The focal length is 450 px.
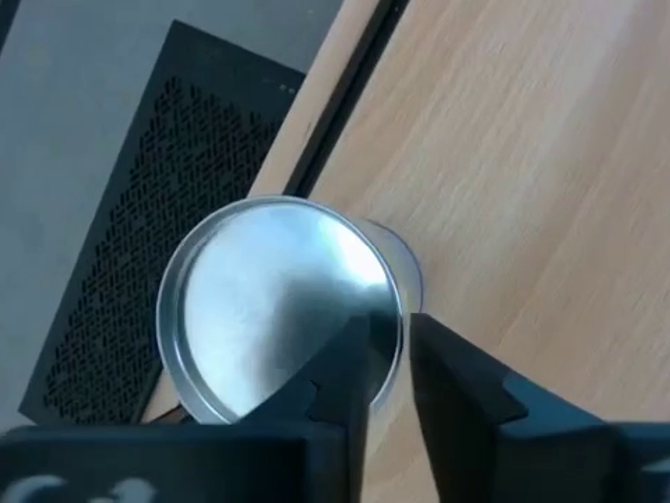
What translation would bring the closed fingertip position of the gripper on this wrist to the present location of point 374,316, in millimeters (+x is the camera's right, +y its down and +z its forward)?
(-3, -5, -3)

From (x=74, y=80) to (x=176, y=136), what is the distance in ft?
1.248

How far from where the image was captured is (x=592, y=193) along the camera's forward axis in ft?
0.592

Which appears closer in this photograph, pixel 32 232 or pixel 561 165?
pixel 561 165

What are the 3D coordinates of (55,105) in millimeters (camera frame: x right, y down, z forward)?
(-635, -331, 1034)

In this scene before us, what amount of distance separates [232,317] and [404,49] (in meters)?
0.147

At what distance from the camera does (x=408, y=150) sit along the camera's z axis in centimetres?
19.9

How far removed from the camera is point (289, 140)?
0.225m

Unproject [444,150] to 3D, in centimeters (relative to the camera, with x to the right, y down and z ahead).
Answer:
(4.7, -4.4, 19.5)

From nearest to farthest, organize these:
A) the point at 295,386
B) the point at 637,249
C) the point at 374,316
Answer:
the point at 295,386 < the point at 374,316 < the point at 637,249

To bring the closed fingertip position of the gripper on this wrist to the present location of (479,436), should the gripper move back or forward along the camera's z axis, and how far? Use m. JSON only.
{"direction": "back", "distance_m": 0.046}

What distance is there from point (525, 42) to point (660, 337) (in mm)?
132

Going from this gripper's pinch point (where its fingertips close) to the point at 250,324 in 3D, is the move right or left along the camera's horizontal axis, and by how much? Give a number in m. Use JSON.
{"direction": "left", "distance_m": 0.034}

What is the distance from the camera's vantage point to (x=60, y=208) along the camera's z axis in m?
1.033

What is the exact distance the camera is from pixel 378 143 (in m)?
0.202

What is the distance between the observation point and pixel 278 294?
0.112 m

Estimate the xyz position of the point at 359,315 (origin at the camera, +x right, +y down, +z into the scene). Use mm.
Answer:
(6, 15, 107)

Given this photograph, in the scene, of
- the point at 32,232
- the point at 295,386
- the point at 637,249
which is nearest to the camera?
the point at 295,386

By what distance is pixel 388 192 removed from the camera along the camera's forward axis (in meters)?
0.201

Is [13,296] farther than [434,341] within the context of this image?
Yes

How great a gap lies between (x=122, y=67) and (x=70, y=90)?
0.146 meters

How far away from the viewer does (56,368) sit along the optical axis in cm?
91.1

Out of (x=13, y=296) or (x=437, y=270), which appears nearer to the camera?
(x=437, y=270)

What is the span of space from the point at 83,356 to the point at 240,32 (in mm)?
700

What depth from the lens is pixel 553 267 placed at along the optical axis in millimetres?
185

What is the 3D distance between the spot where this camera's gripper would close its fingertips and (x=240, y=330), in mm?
37

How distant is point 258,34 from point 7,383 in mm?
993
